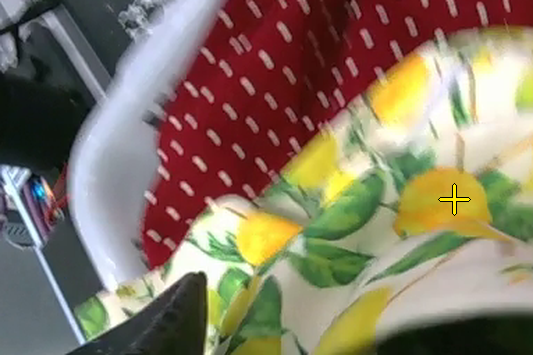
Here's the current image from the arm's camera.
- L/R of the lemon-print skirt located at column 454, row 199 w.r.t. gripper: Right.
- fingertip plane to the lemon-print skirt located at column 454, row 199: 6 millimeters.
